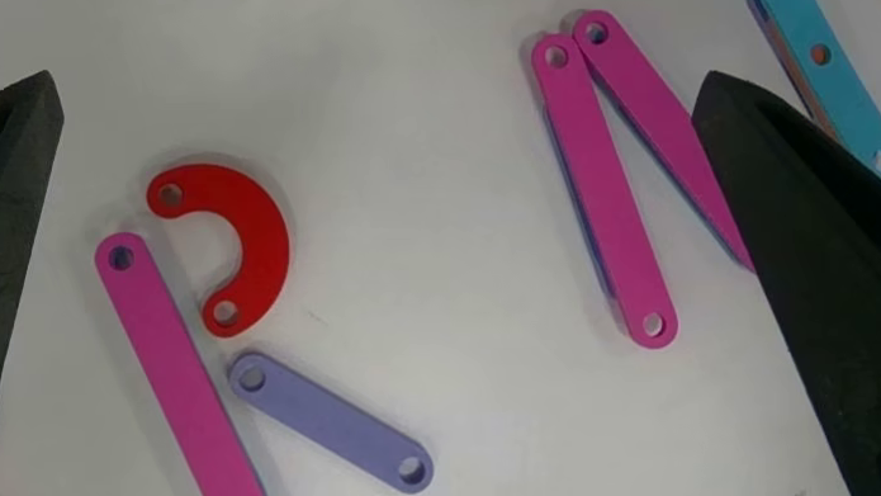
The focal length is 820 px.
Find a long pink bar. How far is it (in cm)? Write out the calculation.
Pixel: (596, 174)
Edge pixels: (545, 37), (658, 346)
Apparent size = sqrt((658 - 545)^2 + (346 - 37)^2) = 329 px
Actual size ≈ 13.0 cm
Depth = focal length * actual size / apparent size = 820 * 13.0 / 329 = 32.4 cm
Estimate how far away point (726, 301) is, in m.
0.333
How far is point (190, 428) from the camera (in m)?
0.303
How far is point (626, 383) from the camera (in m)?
0.327
